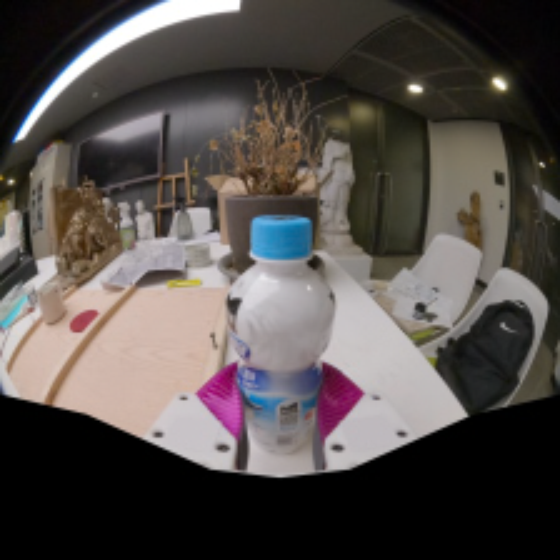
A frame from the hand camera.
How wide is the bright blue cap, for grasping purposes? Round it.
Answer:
0.02 m
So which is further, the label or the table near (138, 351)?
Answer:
The table
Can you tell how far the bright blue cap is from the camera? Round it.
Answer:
0.09 m
